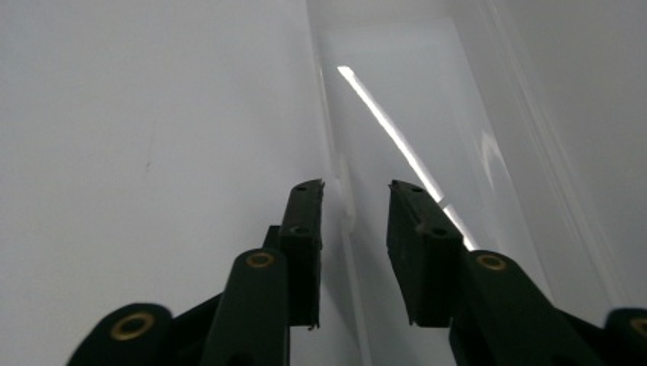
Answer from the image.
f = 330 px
**Question:** What is the distance between the camera and pixel [595, 84]?
(A) 14.5cm
(B) 6.8cm
(C) 3.2cm
**Answer:** (A) 14.5cm

**Question:** Report the depth value at pixel [333, 212].
(A) 6.4cm
(B) 3.3cm
(C) 24.7cm
(D) 12.6cm
**Answer:** (D) 12.6cm

**Question:** From pixel [141, 205], how far is pixel [644, 176]?
(A) 19.7cm
(B) 32.1cm
**Answer:** (A) 19.7cm

**Question:** What's the spatial distance between pixel [333, 212] and pixel [23, 78]?
(A) 15.2cm
(B) 8.2cm
**Answer:** (A) 15.2cm

**Question:** Work out how far pixel [307, 96] is from the camera's viewpoint.
(A) 47.2cm
(B) 26.0cm
(C) 14.4cm
**Answer:** (C) 14.4cm

